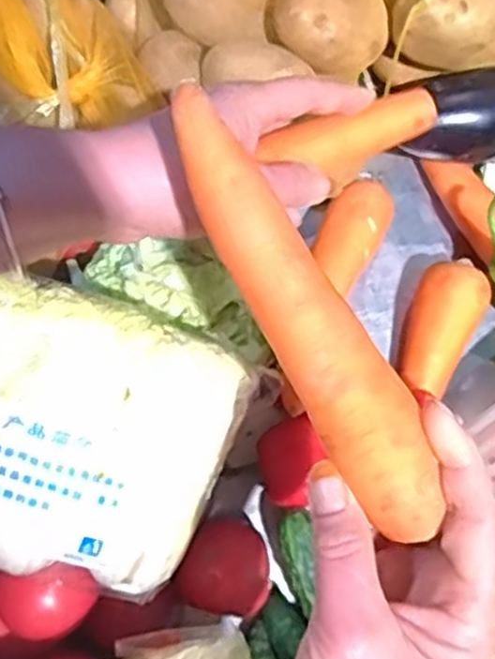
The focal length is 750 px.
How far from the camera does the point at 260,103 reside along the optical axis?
35.3 cm

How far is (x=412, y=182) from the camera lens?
0.56 meters

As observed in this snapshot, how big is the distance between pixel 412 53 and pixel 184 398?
276 millimetres

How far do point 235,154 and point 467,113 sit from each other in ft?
0.88

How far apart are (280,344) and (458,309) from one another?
0.836 feet

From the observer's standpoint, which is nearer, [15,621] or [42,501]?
[42,501]

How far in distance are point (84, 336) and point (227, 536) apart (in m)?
0.18

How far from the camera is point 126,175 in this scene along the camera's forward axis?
310mm

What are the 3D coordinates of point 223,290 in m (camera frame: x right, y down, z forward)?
(-0.014, -0.023, 0.435)

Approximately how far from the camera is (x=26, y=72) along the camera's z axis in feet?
1.49

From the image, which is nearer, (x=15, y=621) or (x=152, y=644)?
(x=152, y=644)

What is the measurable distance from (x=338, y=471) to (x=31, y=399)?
0.17m

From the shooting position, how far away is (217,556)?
0.47 meters

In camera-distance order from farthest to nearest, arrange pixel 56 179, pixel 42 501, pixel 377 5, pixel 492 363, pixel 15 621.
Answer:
pixel 492 363 → pixel 377 5 → pixel 15 621 → pixel 42 501 → pixel 56 179

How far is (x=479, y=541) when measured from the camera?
10.72 inches

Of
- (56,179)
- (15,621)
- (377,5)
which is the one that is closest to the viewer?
(56,179)

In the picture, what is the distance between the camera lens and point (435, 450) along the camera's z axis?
0.28 meters

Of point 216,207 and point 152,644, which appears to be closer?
point 216,207

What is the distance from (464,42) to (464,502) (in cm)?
32.7

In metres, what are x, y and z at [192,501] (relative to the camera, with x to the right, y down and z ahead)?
(-0.030, 0.093, 0.408)

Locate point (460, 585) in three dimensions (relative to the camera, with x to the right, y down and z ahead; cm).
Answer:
(7.8, 9.4, 27.3)

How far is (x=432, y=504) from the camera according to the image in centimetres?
28.2

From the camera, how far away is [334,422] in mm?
282
